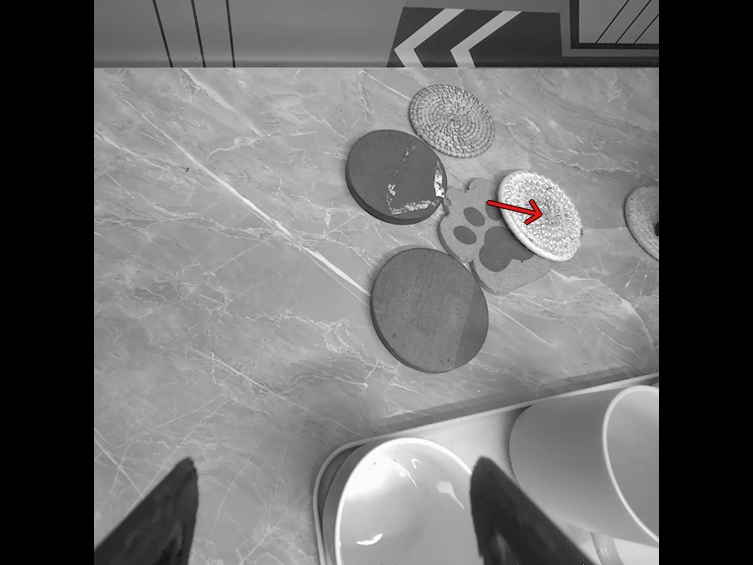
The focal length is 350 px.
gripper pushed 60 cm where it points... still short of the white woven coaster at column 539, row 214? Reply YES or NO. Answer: NO
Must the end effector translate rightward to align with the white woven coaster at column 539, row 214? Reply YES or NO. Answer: YES
